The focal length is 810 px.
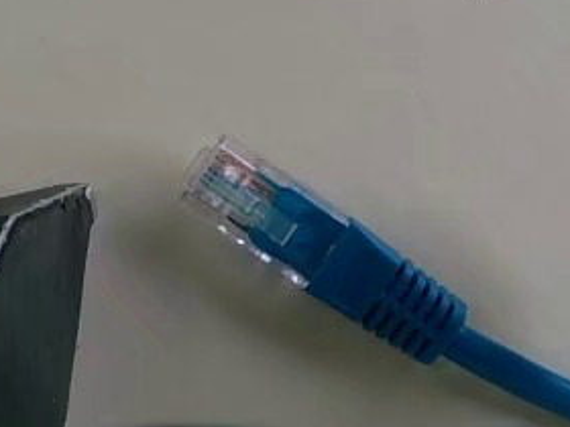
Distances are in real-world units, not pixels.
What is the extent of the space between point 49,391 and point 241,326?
0.032 metres

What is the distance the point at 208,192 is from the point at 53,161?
23mm

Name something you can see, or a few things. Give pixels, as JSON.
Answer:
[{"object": "blue cable", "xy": [349, 271]}]

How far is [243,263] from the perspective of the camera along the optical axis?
11.2 cm

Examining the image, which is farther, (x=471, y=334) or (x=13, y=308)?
(x=471, y=334)

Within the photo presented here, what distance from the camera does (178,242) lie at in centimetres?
11.0

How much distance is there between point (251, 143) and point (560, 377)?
0.179 feet

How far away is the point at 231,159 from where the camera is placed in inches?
3.99

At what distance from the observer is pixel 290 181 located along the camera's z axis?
0.330 feet

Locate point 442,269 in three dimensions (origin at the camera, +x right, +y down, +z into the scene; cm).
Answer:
(2.2, 0.8, 11.4)

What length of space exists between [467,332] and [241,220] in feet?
0.117

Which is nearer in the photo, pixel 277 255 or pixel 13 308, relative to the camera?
pixel 13 308

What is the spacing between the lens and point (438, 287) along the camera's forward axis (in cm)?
10.5

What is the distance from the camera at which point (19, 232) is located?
76 mm

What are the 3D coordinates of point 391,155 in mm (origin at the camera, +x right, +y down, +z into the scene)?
(15, -8, 118)

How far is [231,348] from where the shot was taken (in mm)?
109

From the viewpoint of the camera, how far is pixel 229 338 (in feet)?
0.359
